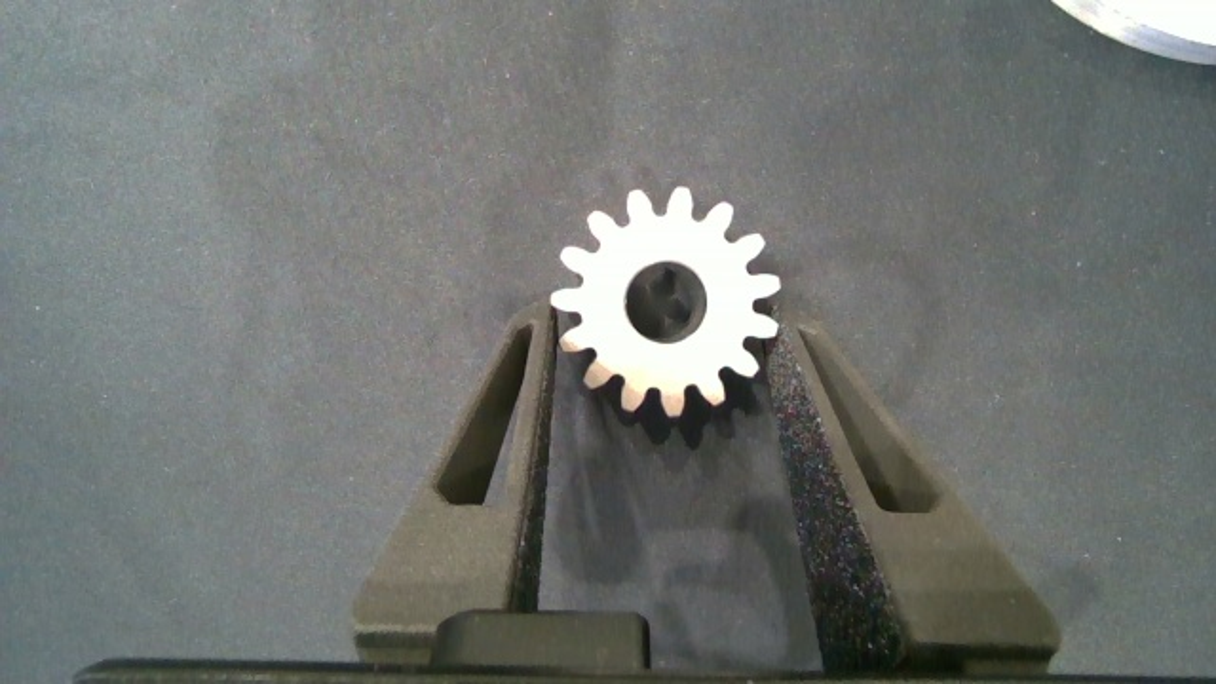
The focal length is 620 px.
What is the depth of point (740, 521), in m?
0.145
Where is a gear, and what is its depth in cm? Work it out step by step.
Location: (673, 244)
Edges: (592, 213), (721, 367)
Size in pixels = √((721 - 592)² + (367 - 213)²) = 201 px
Real size ≈ 3.8 cm
Depth = focal length × real size / size in pixels = 620 × 3.8 / 201 = 11.7 cm
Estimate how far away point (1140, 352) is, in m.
0.142
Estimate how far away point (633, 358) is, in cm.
11.4
